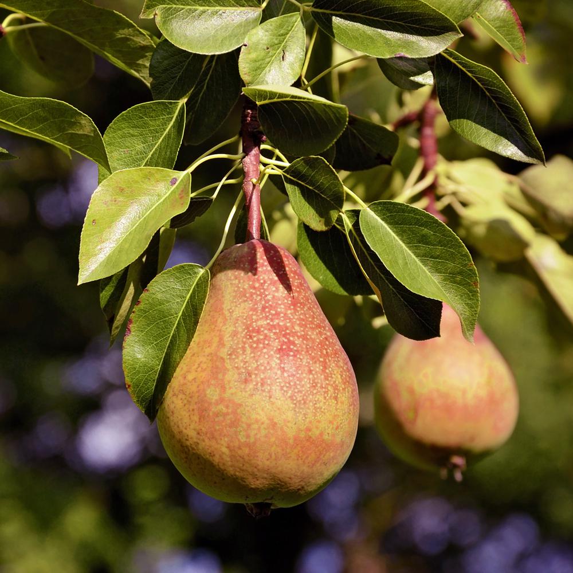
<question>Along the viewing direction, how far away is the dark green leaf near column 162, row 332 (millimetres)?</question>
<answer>From the viewpoint of this photo, the dark green leaf near column 162, row 332 is 397 mm away.</answer>
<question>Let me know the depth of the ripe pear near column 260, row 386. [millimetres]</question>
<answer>The distance between the lens and the ripe pear near column 260, row 386 is 392 mm.</answer>
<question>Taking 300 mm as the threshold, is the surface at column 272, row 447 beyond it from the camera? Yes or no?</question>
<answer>Yes</answer>
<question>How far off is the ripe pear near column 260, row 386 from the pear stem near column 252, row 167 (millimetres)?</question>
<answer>The straight-line distance between the pear stem near column 252, row 167 and the ripe pear near column 260, row 386 is 81 mm.</answer>
